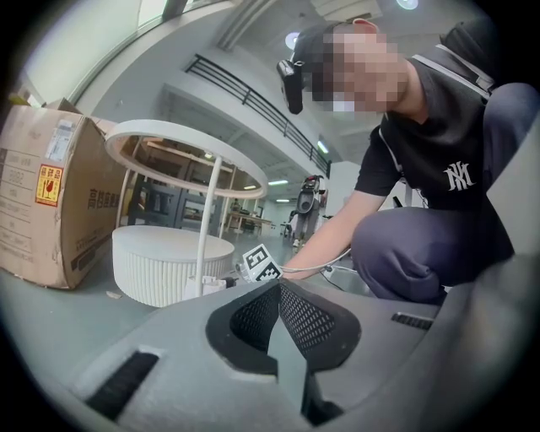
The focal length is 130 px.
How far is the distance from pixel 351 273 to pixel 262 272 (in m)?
1.131

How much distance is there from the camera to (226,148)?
0.730ft

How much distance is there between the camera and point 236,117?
8.013ft

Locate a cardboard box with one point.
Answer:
(42,202)

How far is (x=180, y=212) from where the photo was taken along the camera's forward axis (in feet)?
3.334

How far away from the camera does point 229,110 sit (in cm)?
228.1

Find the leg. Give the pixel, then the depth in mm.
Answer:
(204, 227), 216 mm

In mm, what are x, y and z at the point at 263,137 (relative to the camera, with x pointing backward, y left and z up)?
(-3053, 244, 2037)

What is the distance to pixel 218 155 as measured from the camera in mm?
219

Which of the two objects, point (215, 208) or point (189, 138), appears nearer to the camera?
point (189, 138)

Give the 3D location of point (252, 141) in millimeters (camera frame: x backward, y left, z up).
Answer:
(-3662, 639, 2329)

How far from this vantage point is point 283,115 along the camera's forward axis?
11.981 ft

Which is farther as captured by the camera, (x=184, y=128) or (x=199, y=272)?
(x=199, y=272)

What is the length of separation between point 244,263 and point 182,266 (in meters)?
0.155

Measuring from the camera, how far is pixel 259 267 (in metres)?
0.264

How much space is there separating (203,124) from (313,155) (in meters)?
4.399

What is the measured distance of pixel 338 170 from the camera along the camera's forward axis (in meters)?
5.686

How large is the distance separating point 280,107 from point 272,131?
4.616 feet
